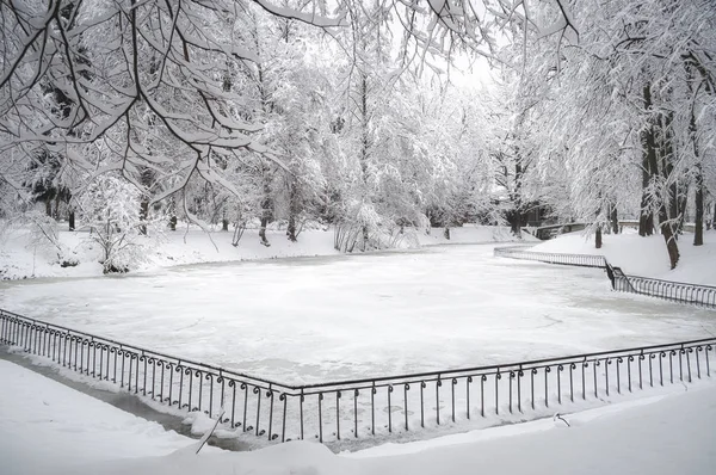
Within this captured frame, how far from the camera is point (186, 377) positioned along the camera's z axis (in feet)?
28.3

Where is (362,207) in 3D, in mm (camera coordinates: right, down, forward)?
(324, -2361, 36688)

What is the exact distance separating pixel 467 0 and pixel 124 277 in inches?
912

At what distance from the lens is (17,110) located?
4719 mm

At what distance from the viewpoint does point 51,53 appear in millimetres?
3986

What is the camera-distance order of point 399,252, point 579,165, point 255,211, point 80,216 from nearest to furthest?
point 579,165, point 80,216, point 255,211, point 399,252

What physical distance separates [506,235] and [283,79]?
1413 inches

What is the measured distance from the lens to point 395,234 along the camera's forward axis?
4375 cm

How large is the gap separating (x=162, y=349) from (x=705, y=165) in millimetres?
19421

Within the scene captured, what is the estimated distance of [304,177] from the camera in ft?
103

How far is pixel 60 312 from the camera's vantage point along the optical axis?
14148 millimetres

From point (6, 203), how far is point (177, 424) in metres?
10.1

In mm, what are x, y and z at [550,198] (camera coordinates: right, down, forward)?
(18369, -3697, 45062)

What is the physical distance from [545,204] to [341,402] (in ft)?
151

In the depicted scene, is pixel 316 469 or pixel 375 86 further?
pixel 375 86

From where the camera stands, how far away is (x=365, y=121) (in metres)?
38.7

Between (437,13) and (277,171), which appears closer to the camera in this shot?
(437,13)

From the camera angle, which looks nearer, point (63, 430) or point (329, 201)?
point (63, 430)

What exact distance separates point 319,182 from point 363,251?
10591 millimetres

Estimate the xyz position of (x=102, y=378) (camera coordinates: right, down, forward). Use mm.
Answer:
(-4509, 2491, 8328)

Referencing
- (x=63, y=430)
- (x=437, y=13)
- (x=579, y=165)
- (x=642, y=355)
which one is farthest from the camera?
(x=579, y=165)

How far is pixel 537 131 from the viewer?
1136 inches

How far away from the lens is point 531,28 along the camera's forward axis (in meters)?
4.36
